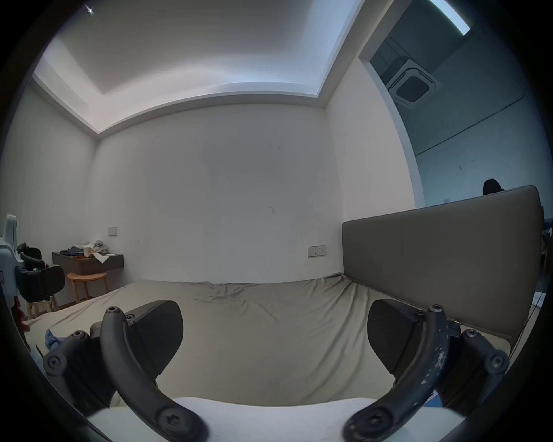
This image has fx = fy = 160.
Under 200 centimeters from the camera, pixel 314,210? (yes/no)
yes
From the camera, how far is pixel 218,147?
Pixel 218,147 sits about 143 centimeters away.
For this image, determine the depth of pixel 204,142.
141 centimeters.
